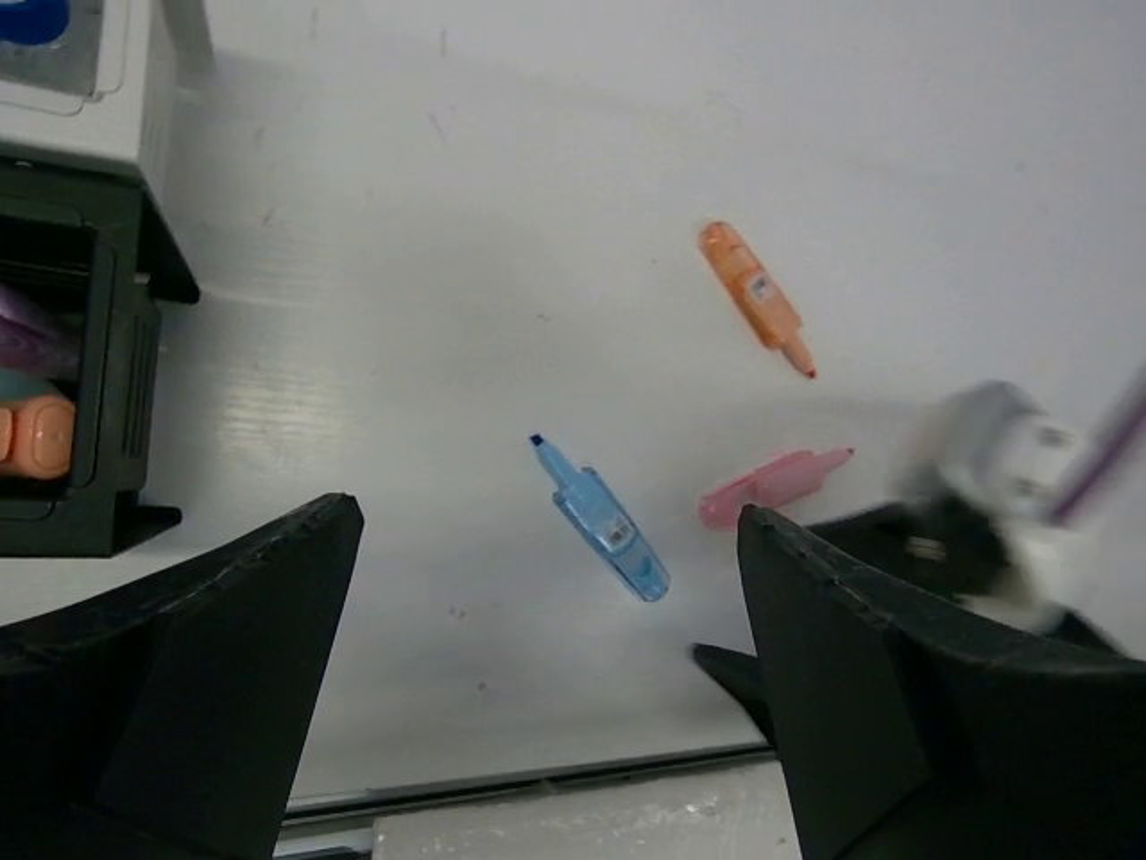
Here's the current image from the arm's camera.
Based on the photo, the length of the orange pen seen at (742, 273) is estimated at 0.11 m.
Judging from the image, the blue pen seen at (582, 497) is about 0.11 m long.
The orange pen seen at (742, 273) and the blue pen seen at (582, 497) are 0.17 m apart.
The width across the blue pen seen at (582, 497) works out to 0.03 m.
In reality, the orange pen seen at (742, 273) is 0.03 m wide.
